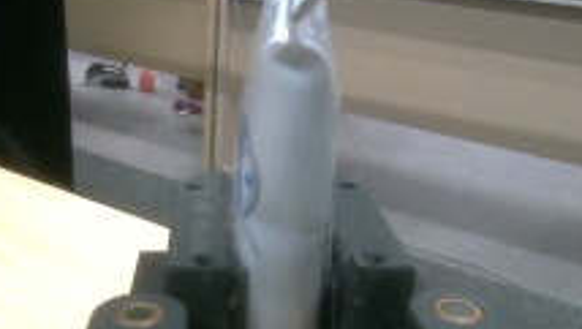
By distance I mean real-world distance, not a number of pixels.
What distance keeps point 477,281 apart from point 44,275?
1.301 m

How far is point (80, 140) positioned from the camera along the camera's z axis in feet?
6.641

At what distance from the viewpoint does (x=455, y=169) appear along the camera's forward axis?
2.084 m

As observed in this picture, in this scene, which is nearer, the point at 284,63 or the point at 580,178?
the point at 284,63

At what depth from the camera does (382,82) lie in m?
1.519

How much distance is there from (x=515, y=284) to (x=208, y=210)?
61.95 inches

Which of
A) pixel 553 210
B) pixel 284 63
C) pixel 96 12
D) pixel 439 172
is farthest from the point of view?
pixel 439 172

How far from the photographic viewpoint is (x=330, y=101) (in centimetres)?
7.4

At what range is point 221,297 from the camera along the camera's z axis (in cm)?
7.7

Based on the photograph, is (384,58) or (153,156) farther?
(153,156)

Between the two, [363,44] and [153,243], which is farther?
[363,44]

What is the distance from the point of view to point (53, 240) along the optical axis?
1.459 ft

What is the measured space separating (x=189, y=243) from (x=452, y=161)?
2.134m

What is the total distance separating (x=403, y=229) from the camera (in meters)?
1.712

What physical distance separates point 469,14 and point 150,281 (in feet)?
4.590

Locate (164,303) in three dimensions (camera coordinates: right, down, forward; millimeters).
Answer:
(-16, 17, 73)

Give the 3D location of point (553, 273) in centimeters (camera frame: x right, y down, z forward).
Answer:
(65.6, 27.7, 158.9)

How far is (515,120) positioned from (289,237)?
1448mm

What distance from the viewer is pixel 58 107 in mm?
1346

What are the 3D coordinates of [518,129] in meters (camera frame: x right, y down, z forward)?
(0.513, -0.080, 1.436)

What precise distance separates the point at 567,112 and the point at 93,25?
4.260 ft

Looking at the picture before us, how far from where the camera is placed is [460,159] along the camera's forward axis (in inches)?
85.05

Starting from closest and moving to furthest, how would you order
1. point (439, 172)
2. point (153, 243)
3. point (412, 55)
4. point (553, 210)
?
point (153, 243) < point (412, 55) < point (553, 210) < point (439, 172)
